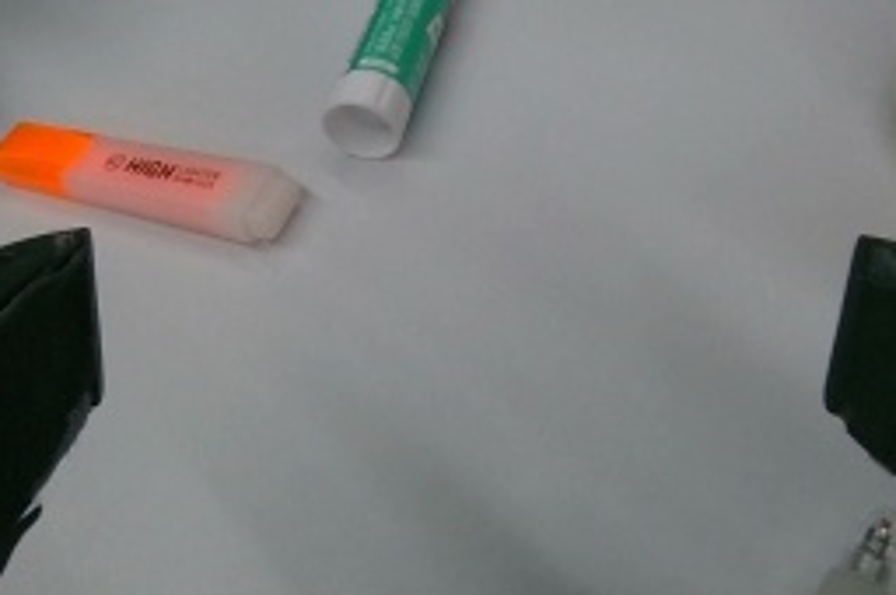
Distance of the highlighter seen at (x=222, y=197) from the lens? Use cm. Return JSON. Answer: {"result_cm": 22.4}
will need to grip the highlighter seen at (x=222, y=197), how wide is it
Use cm. Return JSON. Answer: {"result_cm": 2.4}
How far is the glue stick seen at (x=376, y=92) located from the highlighter seen at (x=222, y=197)? Use cm. Return JSON. Answer: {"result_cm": 5.5}
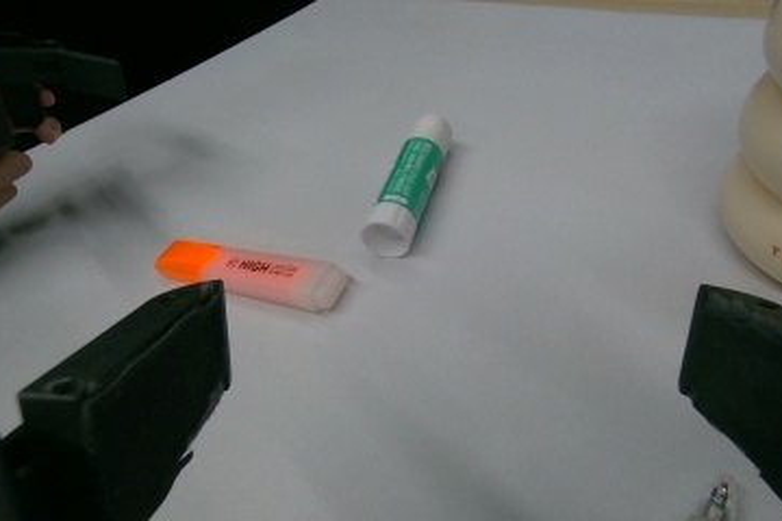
Distance of the glue stick seen at (x=387, y=233) from the lens? Use cm. Return JSON. Answer: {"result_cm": 22.7}
will need to grip the glue stick seen at (x=387, y=233), how wide is it
Use cm. Return JSON. Answer: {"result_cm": 2.2}
How far is the glue stick seen at (x=387, y=233) located from the highlighter seen at (x=303, y=283)? Use cm. Return JSON. Answer: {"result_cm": 4.6}
